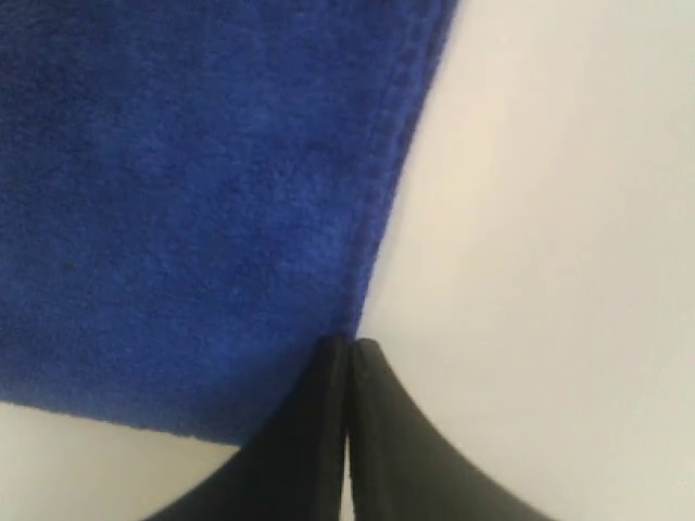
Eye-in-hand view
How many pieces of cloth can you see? Just one.
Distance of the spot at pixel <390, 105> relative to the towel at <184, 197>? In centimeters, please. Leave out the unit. 5.0
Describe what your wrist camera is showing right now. A piece of dark blue cloth lies on a pale, plain surface and fills the upper left of the view. The dark tips of the gripper reach in from the bottom, close to the cloth's lower right corner.
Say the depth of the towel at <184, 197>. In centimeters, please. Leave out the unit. 11.9
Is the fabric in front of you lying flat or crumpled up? The part in view is lying flat.
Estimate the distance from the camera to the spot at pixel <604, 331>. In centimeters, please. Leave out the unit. 12.6
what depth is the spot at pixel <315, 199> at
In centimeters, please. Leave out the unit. 11.9
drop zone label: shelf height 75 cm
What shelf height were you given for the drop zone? The shelf height given for the drop zone is 75 cm.
